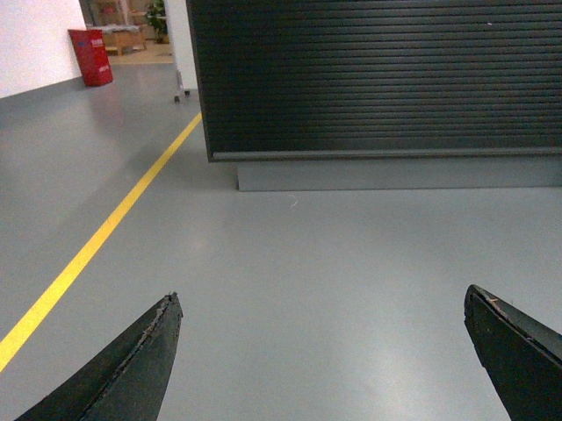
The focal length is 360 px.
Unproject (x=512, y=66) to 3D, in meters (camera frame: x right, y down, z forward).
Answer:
(0.736, -0.504, 1.163)

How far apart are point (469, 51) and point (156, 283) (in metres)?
1.21

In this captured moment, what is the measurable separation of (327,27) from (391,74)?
262 millimetres

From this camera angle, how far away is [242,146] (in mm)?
1316

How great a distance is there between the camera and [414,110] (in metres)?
1.24

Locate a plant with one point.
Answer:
(156, 16)

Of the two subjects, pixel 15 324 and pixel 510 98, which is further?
pixel 510 98

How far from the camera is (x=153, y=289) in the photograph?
3.175 ft

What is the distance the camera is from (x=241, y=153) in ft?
4.36

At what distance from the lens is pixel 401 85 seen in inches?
47.10

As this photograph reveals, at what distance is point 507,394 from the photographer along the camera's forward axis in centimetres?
8.5

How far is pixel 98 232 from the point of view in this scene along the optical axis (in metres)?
1.21

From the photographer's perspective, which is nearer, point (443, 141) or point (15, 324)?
point (15, 324)

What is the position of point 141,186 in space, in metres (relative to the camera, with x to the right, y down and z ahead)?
(-0.633, -0.137, 1.516)

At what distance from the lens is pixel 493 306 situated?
0.284 ft

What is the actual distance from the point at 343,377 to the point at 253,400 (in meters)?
0.19

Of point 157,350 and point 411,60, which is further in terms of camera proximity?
point 411,60

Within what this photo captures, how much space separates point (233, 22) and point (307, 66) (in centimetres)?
27.2
